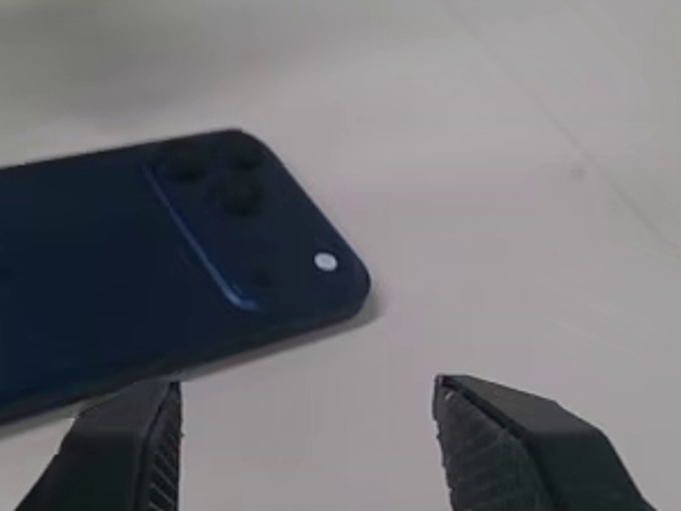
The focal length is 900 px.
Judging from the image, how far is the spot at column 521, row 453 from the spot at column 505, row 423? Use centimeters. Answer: 0.6 cm.
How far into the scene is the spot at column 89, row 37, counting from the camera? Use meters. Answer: 0.298 m.
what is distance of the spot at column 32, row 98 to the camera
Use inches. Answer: 10.6 in.
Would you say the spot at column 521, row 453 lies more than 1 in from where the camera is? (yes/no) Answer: Yes.
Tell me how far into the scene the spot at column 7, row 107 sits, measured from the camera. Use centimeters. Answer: 26.4 cm.
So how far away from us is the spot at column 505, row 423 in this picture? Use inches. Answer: 3.2 in.
